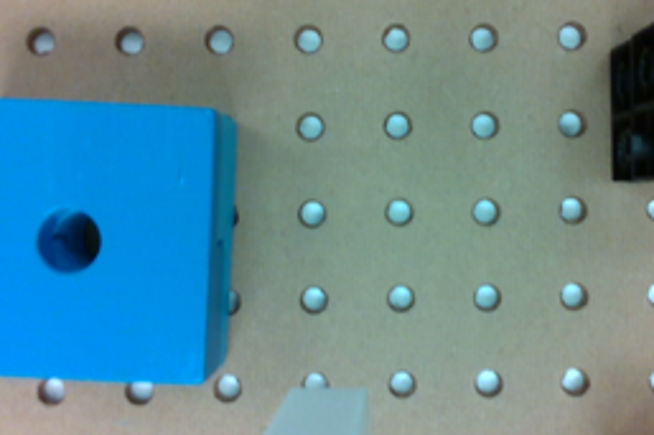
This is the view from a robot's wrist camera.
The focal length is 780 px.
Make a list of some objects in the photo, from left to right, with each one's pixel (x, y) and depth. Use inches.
- blue block: [115, 220], 7.4 in
- black cube block: [622, 82], 8.2 in

